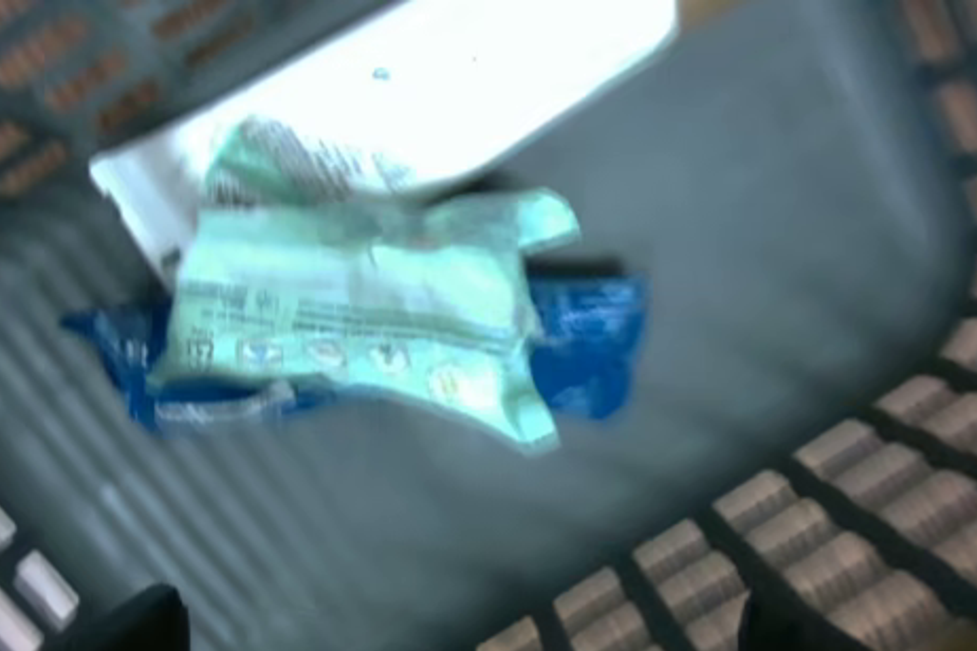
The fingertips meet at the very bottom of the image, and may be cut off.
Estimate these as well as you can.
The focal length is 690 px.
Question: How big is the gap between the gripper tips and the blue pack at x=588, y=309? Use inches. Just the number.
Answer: 6.2

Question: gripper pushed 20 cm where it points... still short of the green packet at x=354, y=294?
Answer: no

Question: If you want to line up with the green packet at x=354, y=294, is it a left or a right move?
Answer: left

